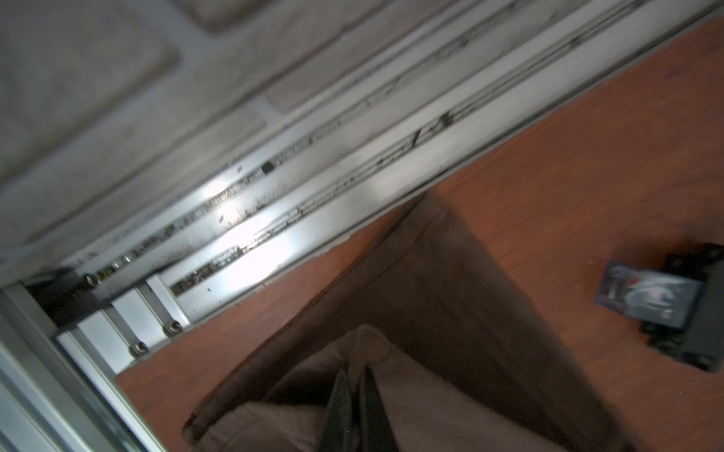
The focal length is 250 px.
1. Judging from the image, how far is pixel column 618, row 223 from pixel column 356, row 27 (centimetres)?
Close to 19 centimetres.
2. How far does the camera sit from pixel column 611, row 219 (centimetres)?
The depth is 16 centimetres.
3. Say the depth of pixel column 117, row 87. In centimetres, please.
7 centimetres or so.
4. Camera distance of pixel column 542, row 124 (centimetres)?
About 15 centimetres from the camera.
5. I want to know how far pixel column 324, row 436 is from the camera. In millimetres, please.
I'd say 62 millimetres.
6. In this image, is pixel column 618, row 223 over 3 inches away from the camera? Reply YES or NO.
YES
